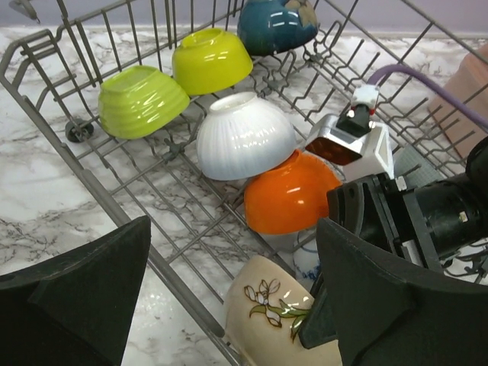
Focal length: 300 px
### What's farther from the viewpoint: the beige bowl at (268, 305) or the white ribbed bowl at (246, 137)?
white ribbed bowl

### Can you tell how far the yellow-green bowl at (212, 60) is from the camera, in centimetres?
36.7

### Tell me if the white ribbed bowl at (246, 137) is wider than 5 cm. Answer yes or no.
Yes.

